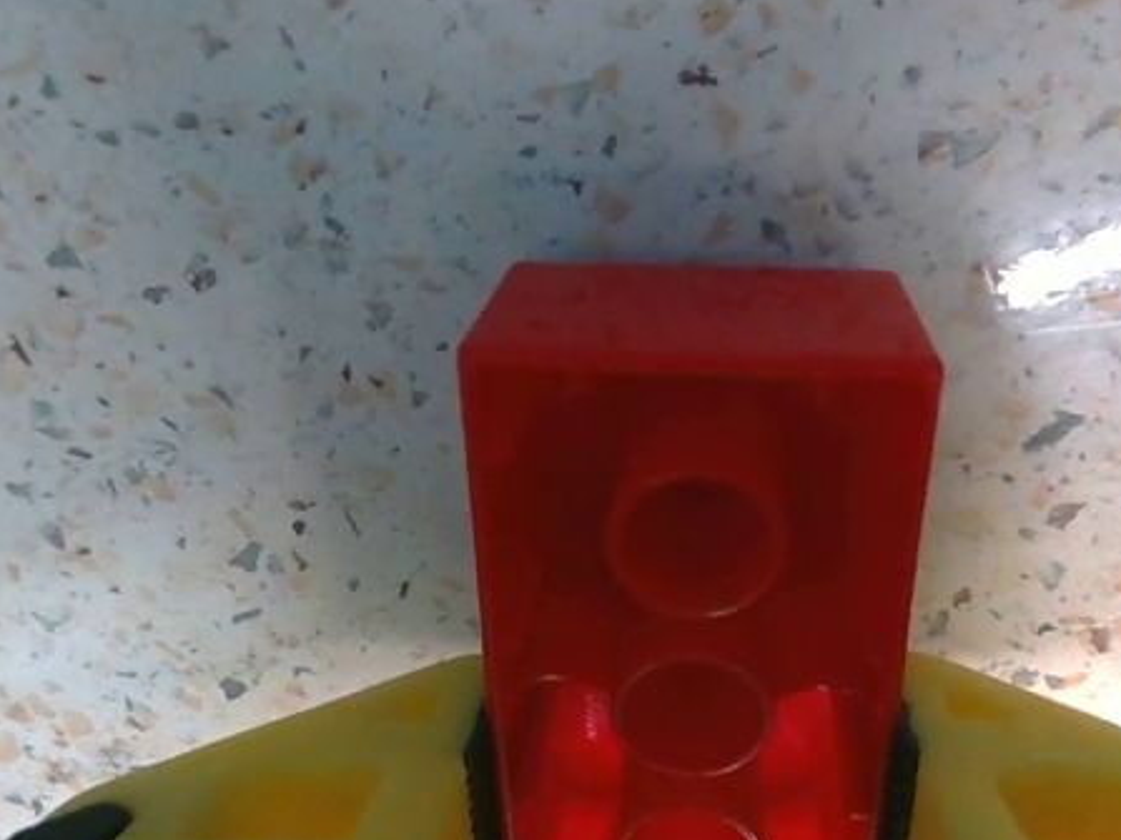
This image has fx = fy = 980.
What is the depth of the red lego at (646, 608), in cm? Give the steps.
True size: about 3.2 cm
Opposite edges: (482, 608), (909, 608)
Size in pixels = 909 - 482 = 427 px
Depth = focal length * true size / size in pixels = 980 * 3.2 / 427 = 7.3 cm
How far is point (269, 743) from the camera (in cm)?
7.0
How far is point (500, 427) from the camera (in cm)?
6.8
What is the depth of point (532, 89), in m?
0.079
